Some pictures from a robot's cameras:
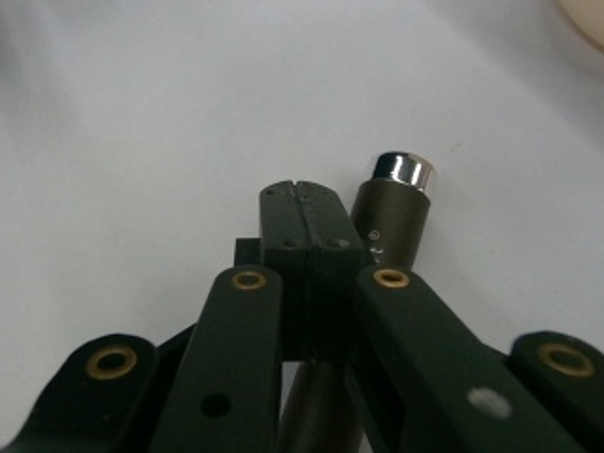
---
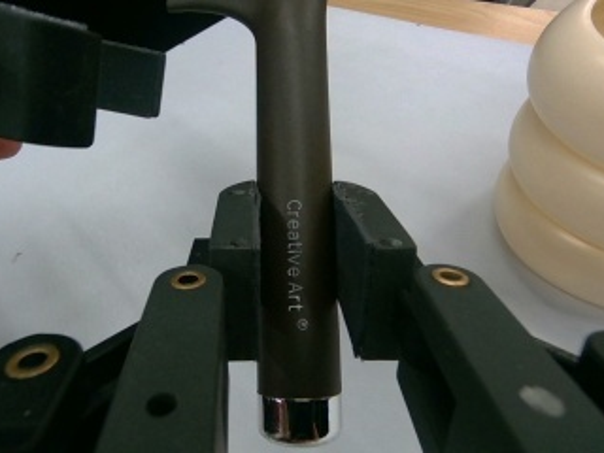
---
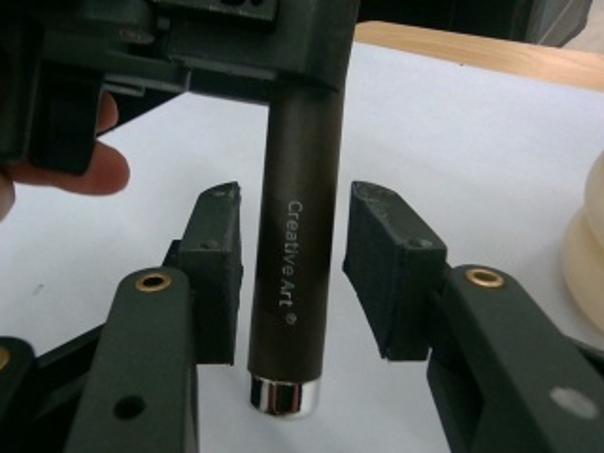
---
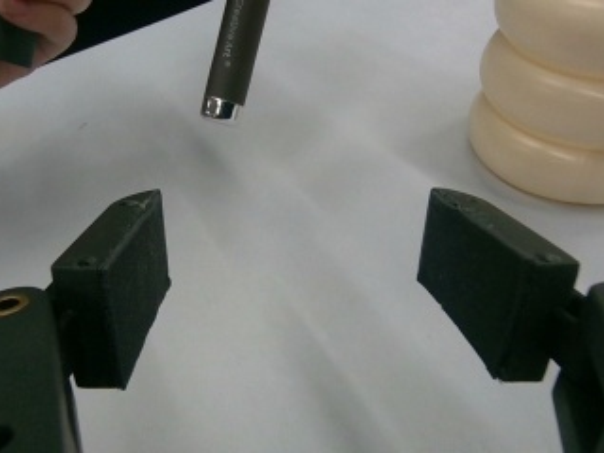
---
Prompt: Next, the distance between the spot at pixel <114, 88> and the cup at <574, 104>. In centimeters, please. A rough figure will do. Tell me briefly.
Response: Just about 33 cm.

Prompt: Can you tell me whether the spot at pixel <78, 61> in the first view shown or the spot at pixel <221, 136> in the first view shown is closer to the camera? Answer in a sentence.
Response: The spot at pixel <221, 136> in the first view shown is the nearer one.

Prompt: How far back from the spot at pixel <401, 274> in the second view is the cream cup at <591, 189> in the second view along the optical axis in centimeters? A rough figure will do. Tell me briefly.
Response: Roughly 7 cm.

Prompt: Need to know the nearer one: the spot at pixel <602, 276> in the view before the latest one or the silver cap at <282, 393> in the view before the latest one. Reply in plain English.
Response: the silver cap at <282, 393> in the view before the latest one

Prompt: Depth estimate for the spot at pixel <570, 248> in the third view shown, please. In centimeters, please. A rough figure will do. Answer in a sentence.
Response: It's about 18 cm away.

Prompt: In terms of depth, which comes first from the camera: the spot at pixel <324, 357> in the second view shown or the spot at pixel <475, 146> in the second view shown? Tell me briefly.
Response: The spot at pixel <324, 357> in the second view shown.

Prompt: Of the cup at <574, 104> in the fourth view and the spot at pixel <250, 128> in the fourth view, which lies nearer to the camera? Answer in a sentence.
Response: The closer one is the cup at <574, 104> in the fourth view.

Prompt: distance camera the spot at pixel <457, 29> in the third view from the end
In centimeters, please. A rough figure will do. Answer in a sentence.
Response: The spot at pixel <457, 29> in the third view from the end sits about 38 cm away.

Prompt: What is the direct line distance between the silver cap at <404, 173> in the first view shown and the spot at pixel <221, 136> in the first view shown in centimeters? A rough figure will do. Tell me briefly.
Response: roughly 7 cm

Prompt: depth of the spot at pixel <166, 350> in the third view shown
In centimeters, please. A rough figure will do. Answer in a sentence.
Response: It's roughly 5 cm from the lens.

